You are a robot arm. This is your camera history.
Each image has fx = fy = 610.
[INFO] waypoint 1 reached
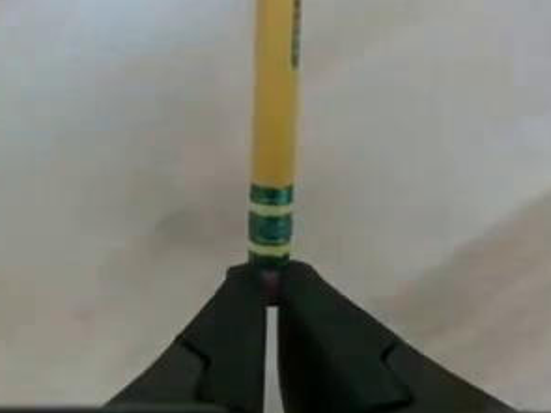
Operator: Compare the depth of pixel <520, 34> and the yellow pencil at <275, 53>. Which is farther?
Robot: Pixel <520, 34>.
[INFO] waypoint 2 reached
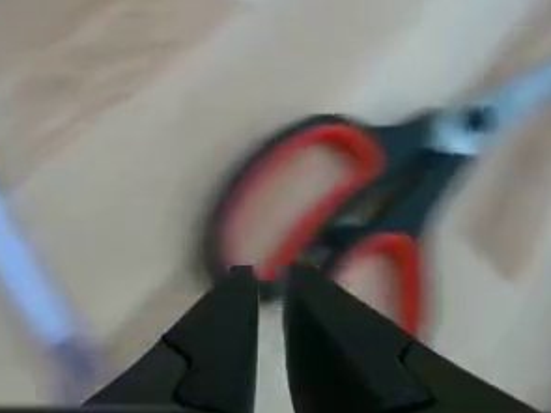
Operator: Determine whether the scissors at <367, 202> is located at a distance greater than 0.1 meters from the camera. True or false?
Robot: True.
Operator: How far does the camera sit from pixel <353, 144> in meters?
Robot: About 0.192 meters.
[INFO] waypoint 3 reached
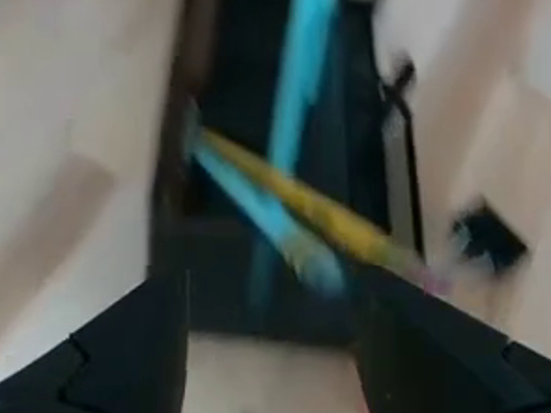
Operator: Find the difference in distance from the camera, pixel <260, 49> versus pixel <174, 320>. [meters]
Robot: About 0.239 meters.
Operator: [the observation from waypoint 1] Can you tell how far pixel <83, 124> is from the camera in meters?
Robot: About 0.116 meters.
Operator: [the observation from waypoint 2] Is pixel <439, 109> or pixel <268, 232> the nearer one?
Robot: Pixel <268, 232>.
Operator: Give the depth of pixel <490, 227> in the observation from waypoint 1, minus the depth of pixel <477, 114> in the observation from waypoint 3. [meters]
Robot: -0.205 meters.
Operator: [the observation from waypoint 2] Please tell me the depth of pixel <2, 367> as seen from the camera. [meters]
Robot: About 0.137 meters.
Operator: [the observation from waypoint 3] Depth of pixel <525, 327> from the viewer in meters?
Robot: About 0.275 meters.
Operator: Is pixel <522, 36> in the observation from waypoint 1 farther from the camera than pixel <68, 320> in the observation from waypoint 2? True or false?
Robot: False.
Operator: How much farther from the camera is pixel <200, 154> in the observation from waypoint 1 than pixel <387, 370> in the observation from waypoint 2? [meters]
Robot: 0.051 meters.
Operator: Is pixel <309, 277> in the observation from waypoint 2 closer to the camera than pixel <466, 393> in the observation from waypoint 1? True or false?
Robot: False.
